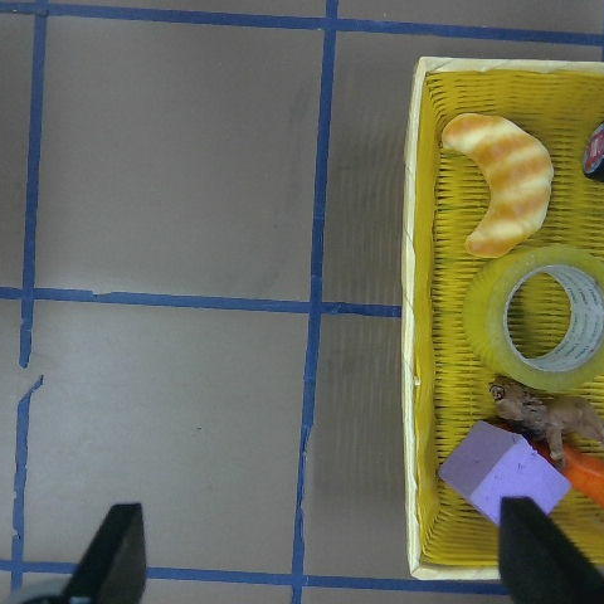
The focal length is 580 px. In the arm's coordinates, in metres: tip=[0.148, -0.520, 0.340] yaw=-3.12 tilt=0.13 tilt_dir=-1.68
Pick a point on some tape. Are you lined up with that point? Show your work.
Tape: pixel (589, 345)
Going straight down, the gripper lands at: (286, 380)
Gap right in the image ≈ 0.234 m
Gap up in the image ≈ 0.025 m
Image right, in the arm's axes = (cos(yaw), sin(yaw)) = (cos(-3.12), sin(-3.12)) = (-1.000, -0.022)
Image up, in the arm's axes = (-sin(yaw), cos(yaw)) = (0.022, -1.000)
Move = gap right × image right + gap up × image up = 0.234 × (-1.000, -0.022) + 0.025 × (0.022, -1.000) = (-0.233, -0.030) m
Goal = tip + move = (0.148, -0.520) + (-0.233, -0.030) = (-0.085, -0.550) m
Length of the move = √((-0.233)² + (-0.030)²) = 0.235 m
Lined up (within 0.02 m)? 0.235 ≥ 0.02, so no
